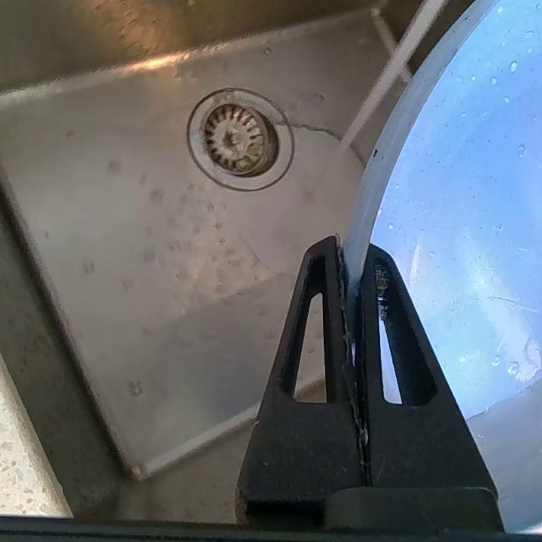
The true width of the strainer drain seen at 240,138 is 4.4 inches.
